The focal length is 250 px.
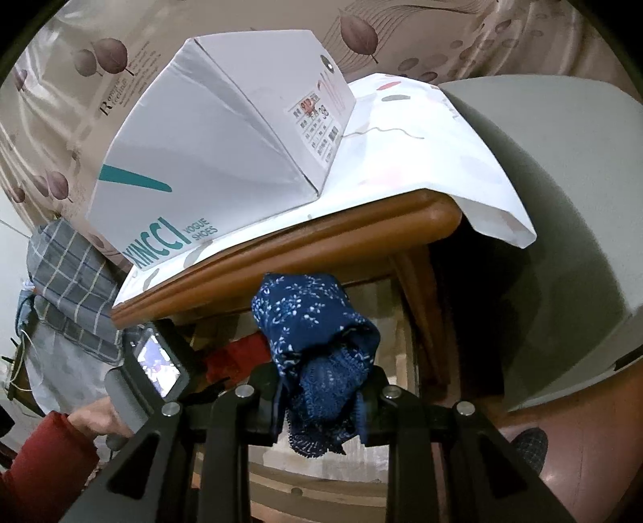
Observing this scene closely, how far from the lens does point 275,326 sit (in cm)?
9.2

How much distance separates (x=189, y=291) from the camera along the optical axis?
0.584 ft

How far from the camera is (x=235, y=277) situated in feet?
0.50

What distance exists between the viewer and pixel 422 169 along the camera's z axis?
3.98 inches

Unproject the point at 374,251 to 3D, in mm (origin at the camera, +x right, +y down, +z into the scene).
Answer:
(28, -13, 117)

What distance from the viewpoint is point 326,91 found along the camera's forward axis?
0.16 meters

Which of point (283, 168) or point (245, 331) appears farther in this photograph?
point (245, 331)

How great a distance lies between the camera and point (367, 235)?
4.49 inches

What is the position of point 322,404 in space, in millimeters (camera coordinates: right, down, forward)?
(2, 46, 81)

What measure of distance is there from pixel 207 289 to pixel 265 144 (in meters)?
0.11

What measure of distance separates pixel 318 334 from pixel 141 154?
15.0cm

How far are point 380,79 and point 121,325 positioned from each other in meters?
0.54

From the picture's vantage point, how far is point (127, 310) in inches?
9.88

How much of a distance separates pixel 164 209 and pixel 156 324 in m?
0.14

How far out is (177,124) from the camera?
3.80 inches

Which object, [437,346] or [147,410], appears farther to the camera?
[437,346]

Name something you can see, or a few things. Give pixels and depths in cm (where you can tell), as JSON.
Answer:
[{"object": "red underwear", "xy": [237, 354], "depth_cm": 36.0}, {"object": "red sleeve", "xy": [44, 463]}, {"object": "wooden tabletop", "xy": [322, 237], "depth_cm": 12.4}, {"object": "dark blue patterned underwear", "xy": [314, 322], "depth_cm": 8.9}, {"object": "plaid fabric", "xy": [68, 274]}, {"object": "white cloth", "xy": [442, 161], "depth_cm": 10.8}]

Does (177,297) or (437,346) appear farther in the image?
(437,346)
